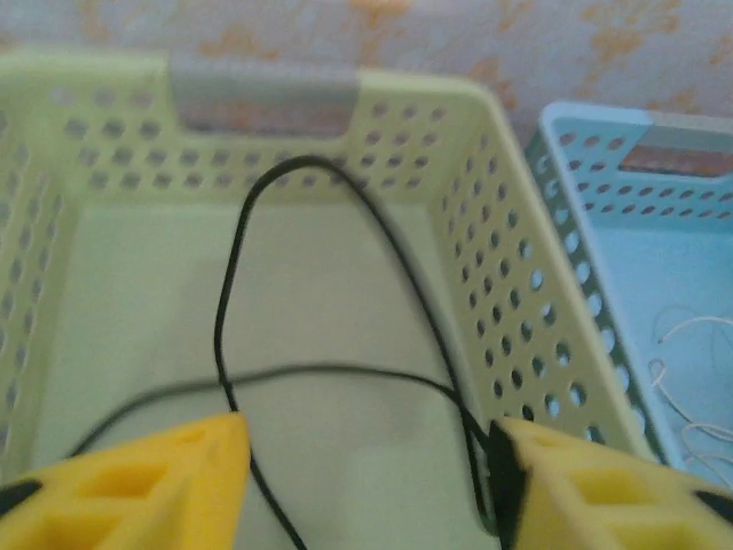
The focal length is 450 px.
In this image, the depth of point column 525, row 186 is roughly 18 centimeters.
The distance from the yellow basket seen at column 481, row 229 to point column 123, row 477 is 18 centimeters.
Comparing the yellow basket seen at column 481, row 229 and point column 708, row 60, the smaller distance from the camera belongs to the yellow basket seen at column 481, row 229.
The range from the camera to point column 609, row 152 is 24 centimeters.
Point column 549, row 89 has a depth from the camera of 28 centimeters.
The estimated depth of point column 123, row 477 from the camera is 7 centimeters.
